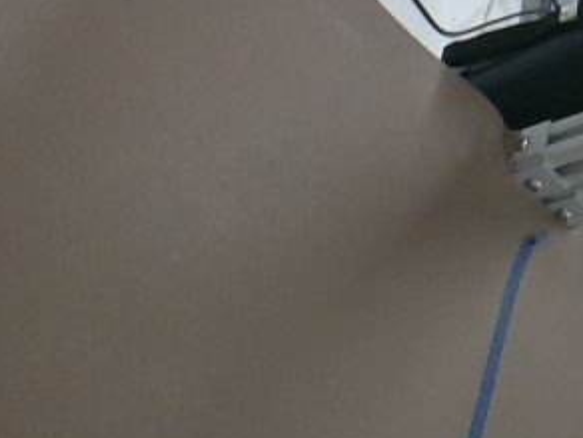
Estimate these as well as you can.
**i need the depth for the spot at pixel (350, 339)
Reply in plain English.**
Estimated at 45.1 cm.

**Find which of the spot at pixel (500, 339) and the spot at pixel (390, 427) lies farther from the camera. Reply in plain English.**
My answer is the spot at pixel (500, 339).

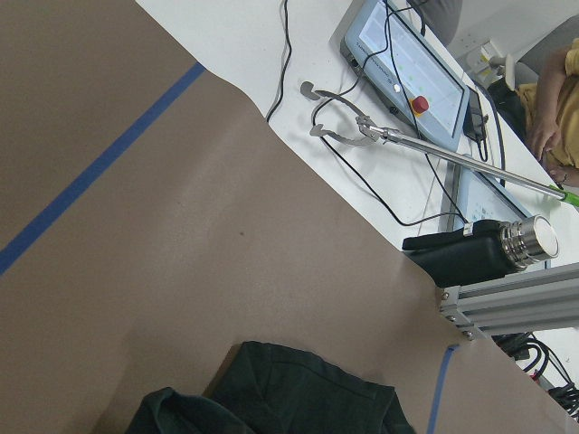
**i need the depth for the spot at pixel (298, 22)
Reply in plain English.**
Estimated at 68.7 cm.

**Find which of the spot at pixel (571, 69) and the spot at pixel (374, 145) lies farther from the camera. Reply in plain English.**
My answer is the spot at pixel (571, 69).

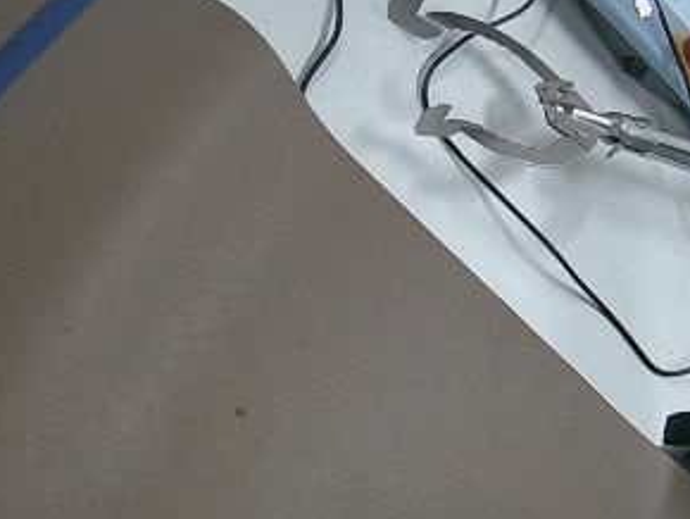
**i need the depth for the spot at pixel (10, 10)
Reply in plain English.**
Estimated at 35.0 cm.

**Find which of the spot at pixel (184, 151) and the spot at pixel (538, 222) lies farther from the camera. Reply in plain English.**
My answer is the spot at pixel (538, 222).

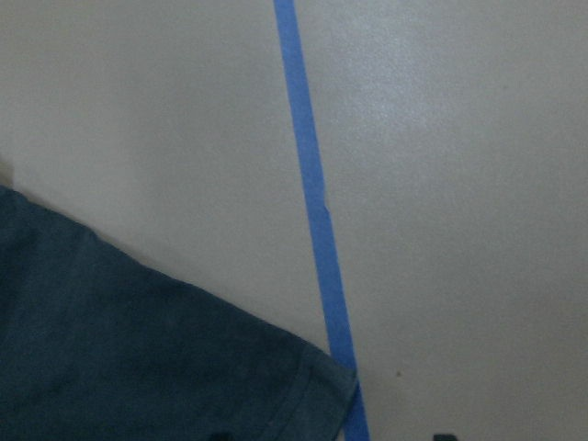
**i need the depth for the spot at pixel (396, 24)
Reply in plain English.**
Estimated at 20.4 cm.

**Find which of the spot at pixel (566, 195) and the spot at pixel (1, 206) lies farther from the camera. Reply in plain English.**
My answer is the spot at pixel (1, 206).

